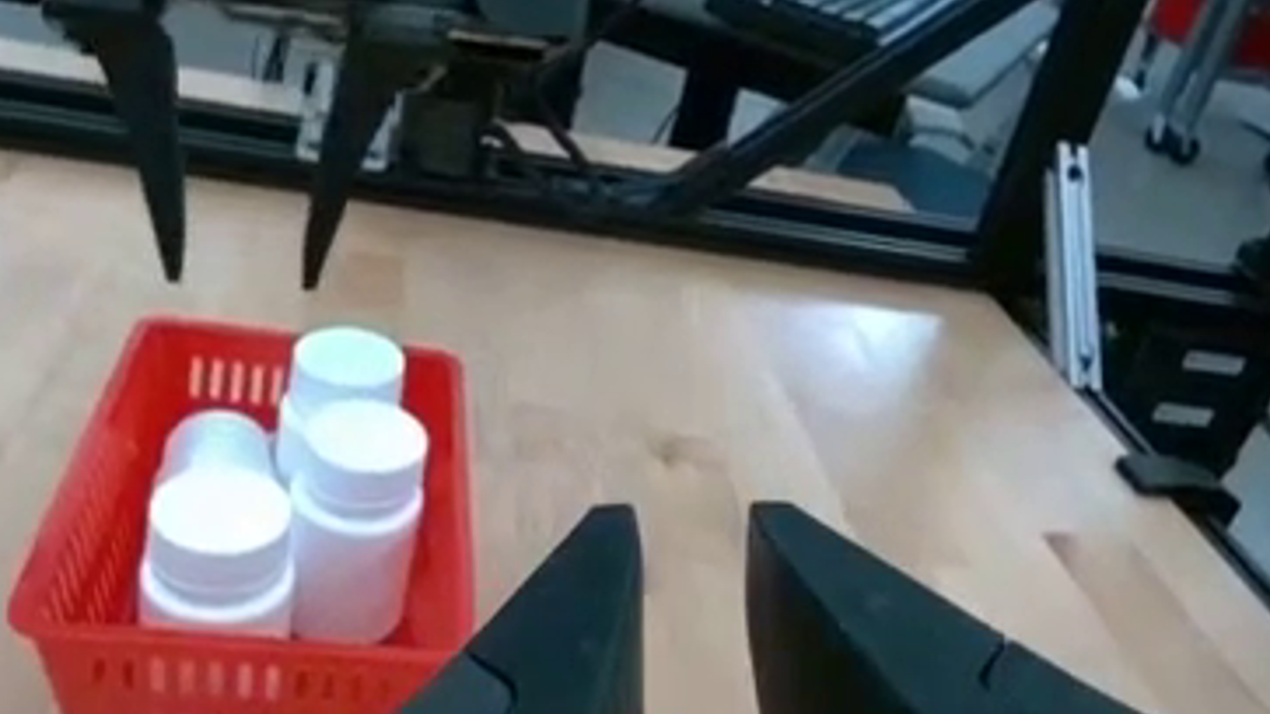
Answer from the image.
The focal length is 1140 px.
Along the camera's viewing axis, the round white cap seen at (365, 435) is 33.1 centimetres out.
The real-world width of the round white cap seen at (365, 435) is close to 3.4 centimetres.
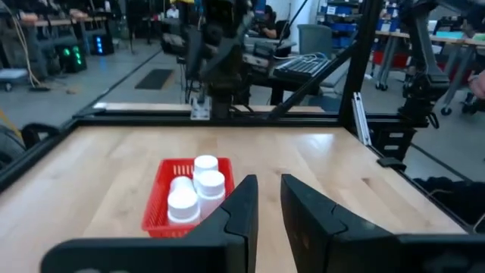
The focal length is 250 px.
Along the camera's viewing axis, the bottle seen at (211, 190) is 32.2 centimetres out.
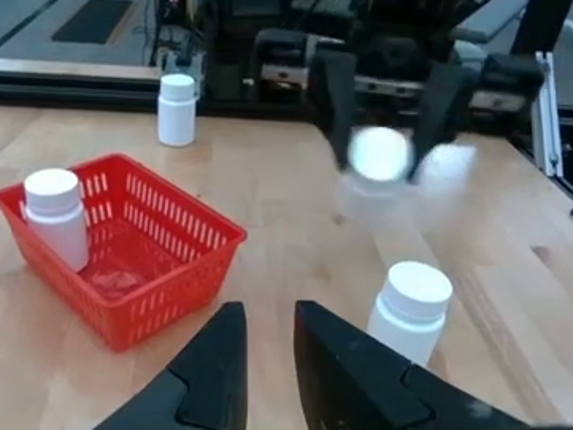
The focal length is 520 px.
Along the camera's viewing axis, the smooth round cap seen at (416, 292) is 28.4 centimetres out.
